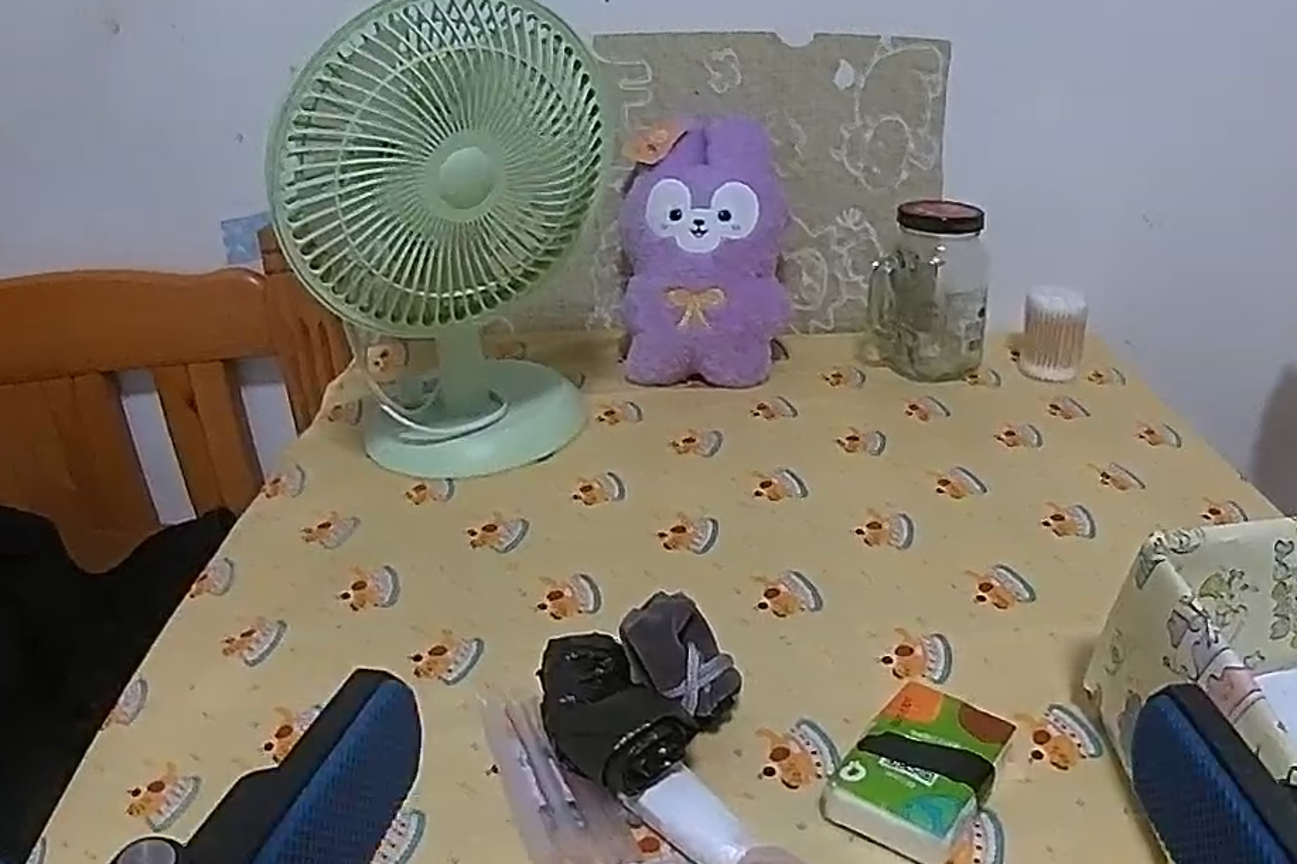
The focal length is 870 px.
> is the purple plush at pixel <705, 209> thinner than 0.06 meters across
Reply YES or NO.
NO
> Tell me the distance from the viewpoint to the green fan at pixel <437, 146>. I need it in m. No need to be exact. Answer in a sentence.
As far as I can tell, the green fan at pixel <437, 146> is 0.44 meters from the camera.
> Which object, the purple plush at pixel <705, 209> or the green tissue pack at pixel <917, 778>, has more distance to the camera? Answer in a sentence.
Checking the purple plush at pixel <705, 209> against the green tissue pack at pixel <917, 778>, the farther from the camera turns out to be the purple plush.
